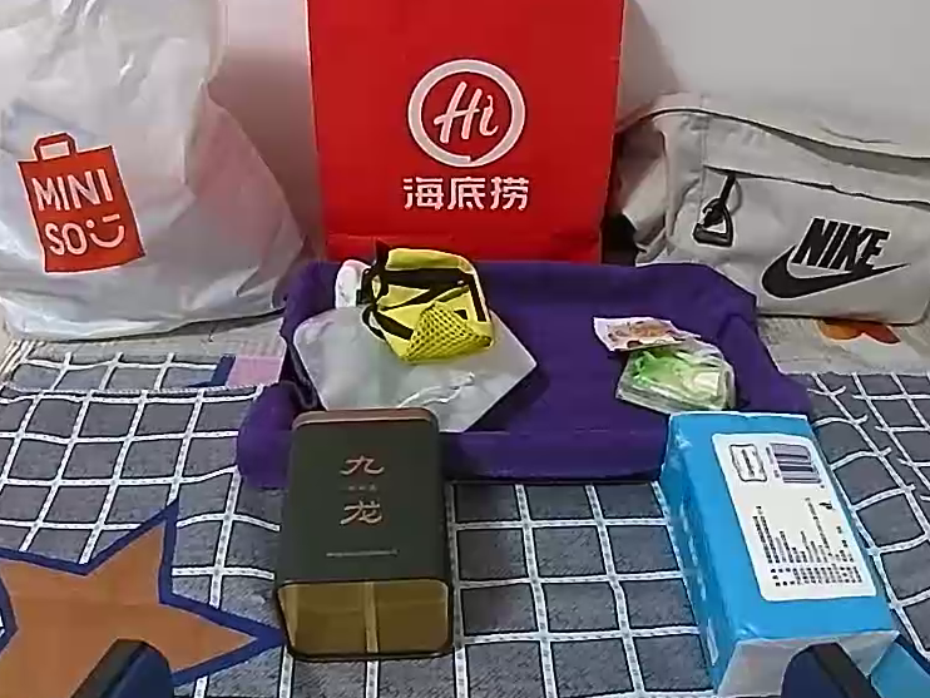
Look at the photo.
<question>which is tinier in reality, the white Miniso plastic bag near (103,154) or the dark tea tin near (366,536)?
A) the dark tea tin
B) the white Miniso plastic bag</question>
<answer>A</answer>
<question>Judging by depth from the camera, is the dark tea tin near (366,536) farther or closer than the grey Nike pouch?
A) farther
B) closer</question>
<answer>B</answer>
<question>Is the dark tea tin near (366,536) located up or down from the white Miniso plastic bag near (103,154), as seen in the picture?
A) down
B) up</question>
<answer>A</answer>
